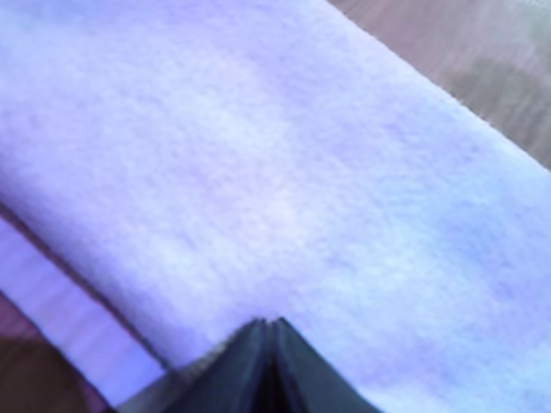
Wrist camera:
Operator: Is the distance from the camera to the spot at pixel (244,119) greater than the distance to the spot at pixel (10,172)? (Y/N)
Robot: Y
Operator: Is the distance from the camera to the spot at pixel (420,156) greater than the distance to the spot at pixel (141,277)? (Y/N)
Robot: Y
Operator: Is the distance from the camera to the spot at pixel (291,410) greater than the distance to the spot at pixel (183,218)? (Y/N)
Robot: N
